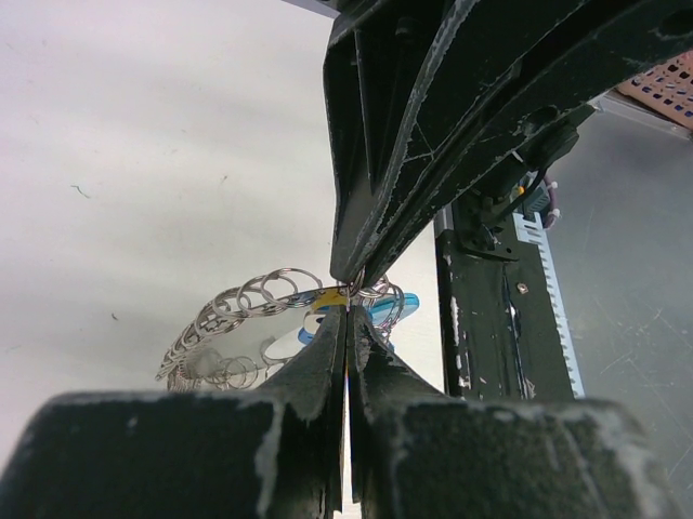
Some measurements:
Prompt: how far is the yellow tag at 325,296 from the spot at 635,129 in real life
Response: 73.6 centimeters

Prompt: What's the range from the camera to the yellow tag at 325,296?
Response: Roughly 15.3 centimeters from the viewpoint.

Prompt: Estimate the distance between the camera and the spot at 380,247.
Response: Approximately 13.3 centimeters.

Prompt: Please tell me the depth of the spot at 559,304 as seen from the camera.
Response: Estimated at 42.1 centimeters.

Prompt: Could you check which is nearer to the camera, the spot at 643,116 or the spot at 532,146?
Response: Looks like the spot at 532,146.

